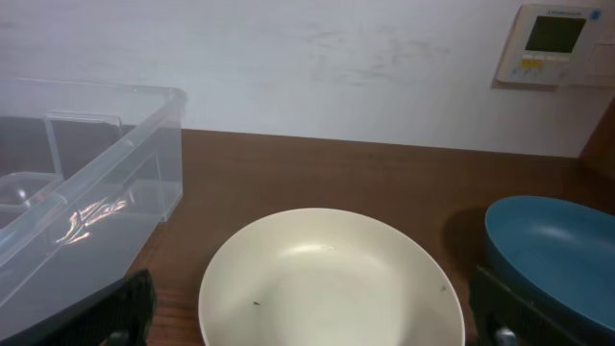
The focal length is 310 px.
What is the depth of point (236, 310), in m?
0.265
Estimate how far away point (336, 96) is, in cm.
59.4
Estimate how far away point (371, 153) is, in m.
0.587
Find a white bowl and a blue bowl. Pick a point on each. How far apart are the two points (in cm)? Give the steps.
White bowl: pixel (321, 280), depth ≈ 30.8 cm
Blue bowl: pixel (550, 234), depth ≈ 39.0 cm
Offset across the image ≈ 29.5 cm
Depth offset = 39.0 − 30.8 = 8.2 cm
Straight-line distance = √(offset across the image² + depth offset²) = √(29.5² + 8.2²) = 30.6 cm
